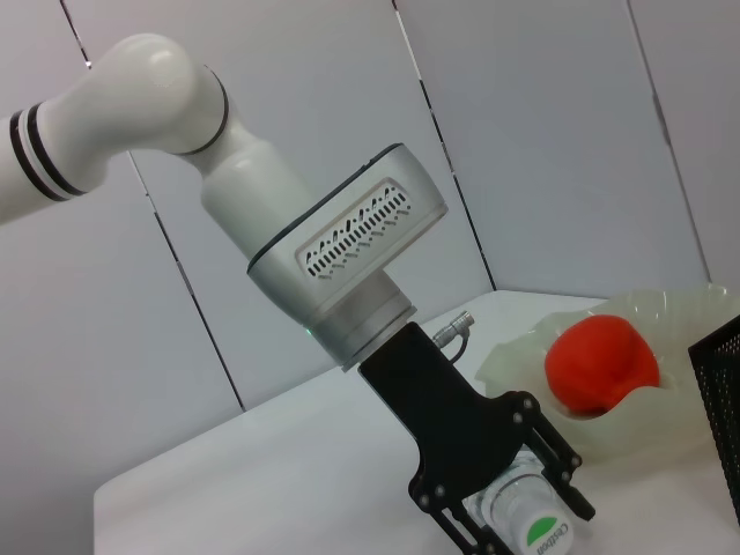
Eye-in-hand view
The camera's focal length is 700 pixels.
1. How far does the camera sit from point (715, 75), in centimeters?
about 55.8cm
2. From the camera, how far is point (53, 69), in centimeters?
about 78.1cm
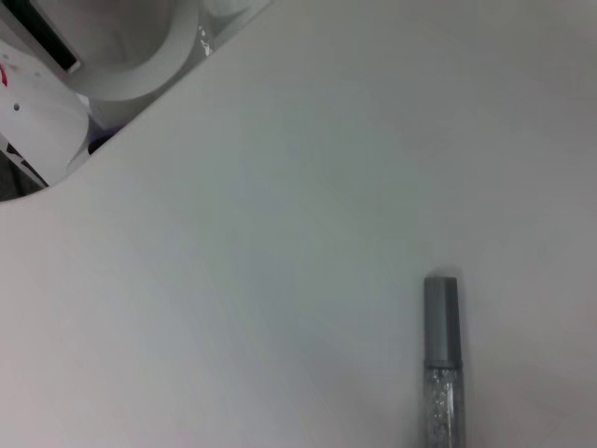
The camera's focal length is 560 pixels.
3. How far does the camera sit from point (77, 316), in centimeters?
about 21.2cm
4. From the camera, how far is point (290, 266), in centimeters?
about 21.6cm
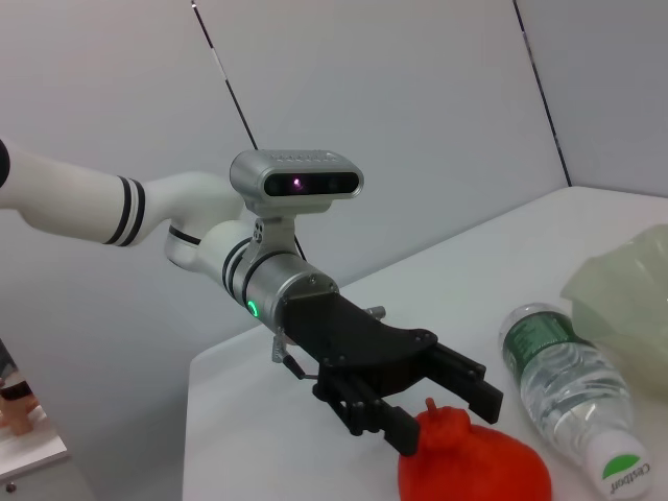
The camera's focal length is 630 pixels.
5. How far does the camera sit from point (623, 219), in centimeters?
about 71.7cm
6. From the camera, how far is point (606, 299), in centimeters?
about 47.5cm
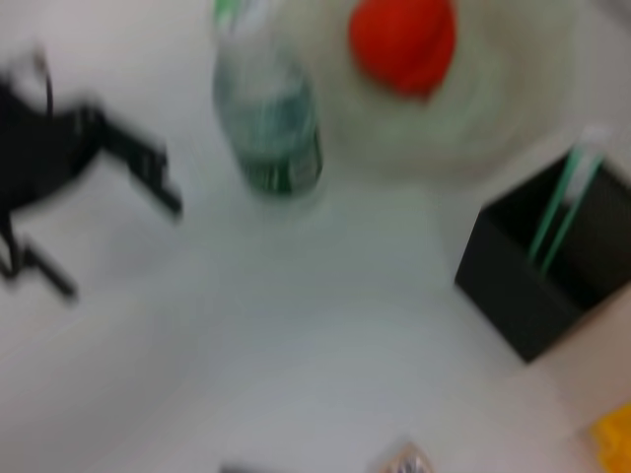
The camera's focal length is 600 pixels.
7. How far does the camera sit from point (147, 208), in centimeters?
about 42.8cm
8. From the camera, how far is point (351, 76), in centimeters?
about 44.8cm
